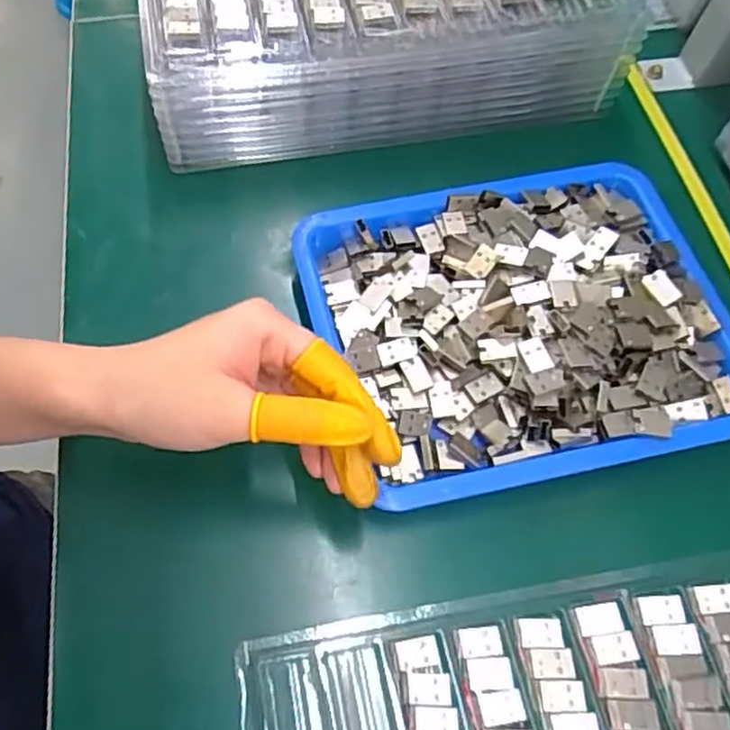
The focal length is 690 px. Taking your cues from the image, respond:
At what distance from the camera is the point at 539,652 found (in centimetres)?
32.9

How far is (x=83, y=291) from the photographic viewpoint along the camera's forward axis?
385 mm

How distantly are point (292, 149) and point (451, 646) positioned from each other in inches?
11.88

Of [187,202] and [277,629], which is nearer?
[277,629]

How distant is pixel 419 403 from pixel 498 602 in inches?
3.89

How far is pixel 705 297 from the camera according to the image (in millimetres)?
394

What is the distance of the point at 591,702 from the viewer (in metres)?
0.32

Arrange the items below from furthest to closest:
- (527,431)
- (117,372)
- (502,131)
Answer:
(502,131) > (527,431) > (117,372)

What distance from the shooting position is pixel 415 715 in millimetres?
314

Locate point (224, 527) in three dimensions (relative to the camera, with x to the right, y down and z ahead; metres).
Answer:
(-0.071, 0.080, 0.349)

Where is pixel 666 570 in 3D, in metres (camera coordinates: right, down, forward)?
(0.139, 0.094, 0.354)

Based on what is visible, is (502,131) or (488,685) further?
(502,131)

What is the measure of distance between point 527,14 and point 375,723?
1.264 ft

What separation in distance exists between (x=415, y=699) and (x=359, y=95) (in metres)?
0.32

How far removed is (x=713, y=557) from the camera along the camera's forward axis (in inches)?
14.14

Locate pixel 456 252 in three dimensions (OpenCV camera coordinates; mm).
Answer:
(50, -65, 398)

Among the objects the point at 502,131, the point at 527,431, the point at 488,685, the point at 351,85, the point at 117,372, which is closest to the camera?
the point at 117,372

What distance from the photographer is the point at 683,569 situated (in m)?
0.35

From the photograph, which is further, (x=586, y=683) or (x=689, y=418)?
(x=689, y=418)

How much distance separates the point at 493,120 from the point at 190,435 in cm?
30.6

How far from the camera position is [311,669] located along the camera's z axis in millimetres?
320

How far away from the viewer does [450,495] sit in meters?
0.34

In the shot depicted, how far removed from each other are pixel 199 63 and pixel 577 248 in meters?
0.24
